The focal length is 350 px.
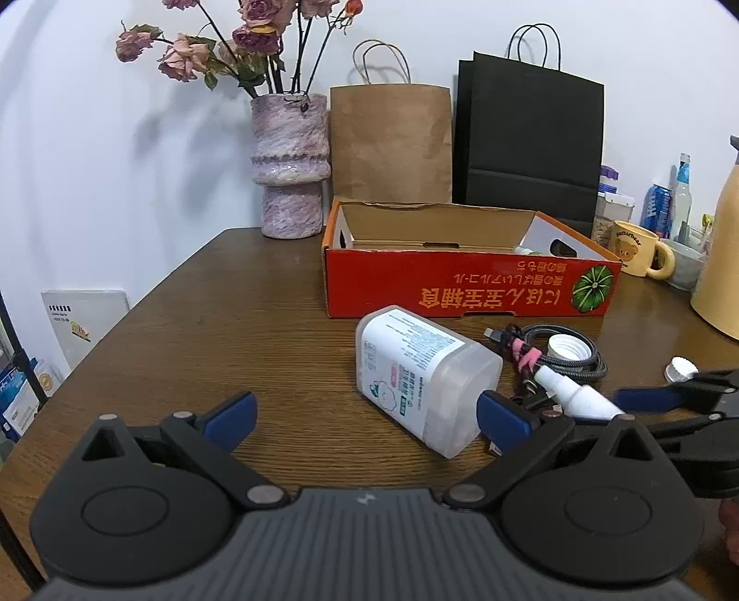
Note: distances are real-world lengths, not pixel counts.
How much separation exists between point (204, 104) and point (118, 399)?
589 millimetres

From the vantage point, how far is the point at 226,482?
0.061 meters

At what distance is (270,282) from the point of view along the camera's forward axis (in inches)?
16.07

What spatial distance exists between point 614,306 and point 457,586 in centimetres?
45.9

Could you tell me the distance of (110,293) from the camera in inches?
28.80

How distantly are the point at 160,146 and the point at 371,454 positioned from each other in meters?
0.725

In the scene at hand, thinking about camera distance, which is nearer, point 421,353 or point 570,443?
point 570,443

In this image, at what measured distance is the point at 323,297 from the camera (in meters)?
0.373

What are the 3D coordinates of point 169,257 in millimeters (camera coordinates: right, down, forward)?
(-458, -118, 697)

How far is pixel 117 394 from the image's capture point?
0.721 feet

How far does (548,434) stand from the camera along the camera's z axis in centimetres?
8.1

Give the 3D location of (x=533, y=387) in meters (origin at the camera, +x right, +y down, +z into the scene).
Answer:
(0.120, 0.057, 0.225)

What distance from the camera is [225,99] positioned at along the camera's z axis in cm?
53.8

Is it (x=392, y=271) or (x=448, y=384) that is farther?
(x=392, y=271)

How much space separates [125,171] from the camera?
595 millimetres

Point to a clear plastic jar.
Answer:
(423, 377)

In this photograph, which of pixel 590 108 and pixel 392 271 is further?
pixel 590 108

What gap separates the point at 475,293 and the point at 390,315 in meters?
0.145
